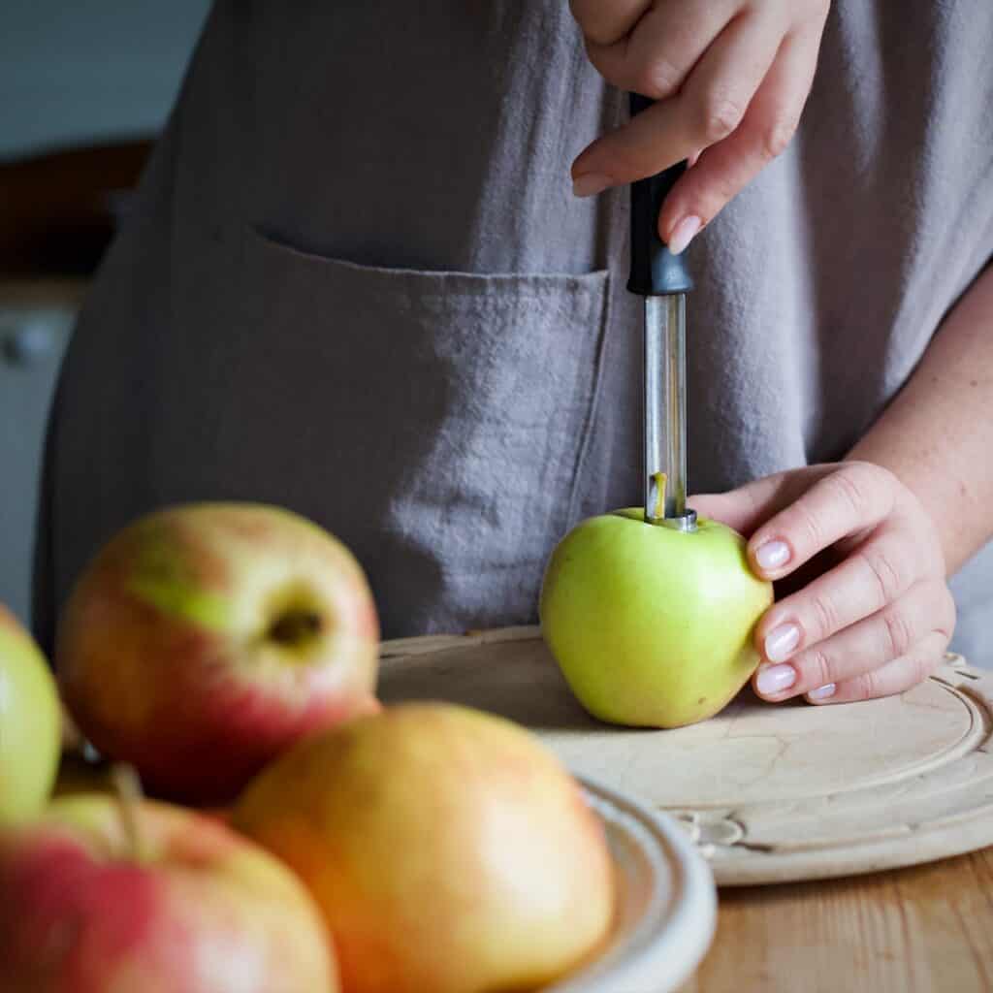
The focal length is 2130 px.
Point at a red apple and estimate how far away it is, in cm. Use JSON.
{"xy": [216, 644], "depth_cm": 49.0}
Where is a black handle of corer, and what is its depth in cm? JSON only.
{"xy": [646, 231], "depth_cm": 72.0}
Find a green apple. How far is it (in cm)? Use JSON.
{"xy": [652, 618], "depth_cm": 70.5}
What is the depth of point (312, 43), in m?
0.846
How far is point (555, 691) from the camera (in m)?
0.750
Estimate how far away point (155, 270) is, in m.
0.942
